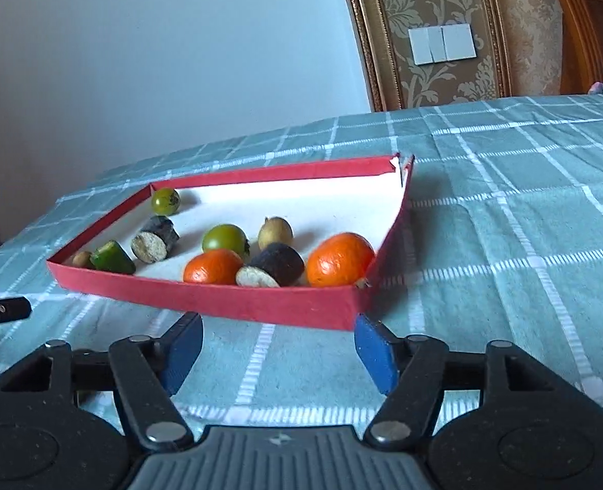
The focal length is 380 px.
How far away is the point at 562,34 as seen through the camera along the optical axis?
2.613ft

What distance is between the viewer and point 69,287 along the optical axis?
12.97 inches

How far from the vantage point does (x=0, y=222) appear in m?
0.963

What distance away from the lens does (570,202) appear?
0.899 ft

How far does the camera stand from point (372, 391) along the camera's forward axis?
17.9 centimetres

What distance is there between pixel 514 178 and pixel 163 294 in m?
0.334

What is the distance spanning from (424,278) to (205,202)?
0.931 ft

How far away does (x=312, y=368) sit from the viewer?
201 mm

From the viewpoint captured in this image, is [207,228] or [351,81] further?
[351,81]

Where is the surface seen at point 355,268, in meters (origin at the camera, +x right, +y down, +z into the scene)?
(0.031, 0.014, 0.222)

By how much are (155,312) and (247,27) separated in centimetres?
78.3

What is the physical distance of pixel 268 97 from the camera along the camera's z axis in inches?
35.25

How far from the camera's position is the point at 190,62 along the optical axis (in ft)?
2.753

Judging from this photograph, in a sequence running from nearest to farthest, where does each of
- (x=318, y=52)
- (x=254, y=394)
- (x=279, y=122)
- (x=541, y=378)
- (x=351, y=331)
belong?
(x=541, y=378), (x=254, y=394), (x=351, y=331), (x=318, y=52), (x=279, y=122)

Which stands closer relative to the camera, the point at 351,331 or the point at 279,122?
the point at 351,331

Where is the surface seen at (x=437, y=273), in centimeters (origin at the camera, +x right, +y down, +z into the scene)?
(9.1, 1.9, 24.5)

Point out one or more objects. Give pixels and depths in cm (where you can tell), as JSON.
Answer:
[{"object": "shallow red tray", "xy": [231, 303], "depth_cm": 23.7}, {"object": "small yellowish fruit", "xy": [276, 234]}]

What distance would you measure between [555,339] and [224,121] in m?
0.895
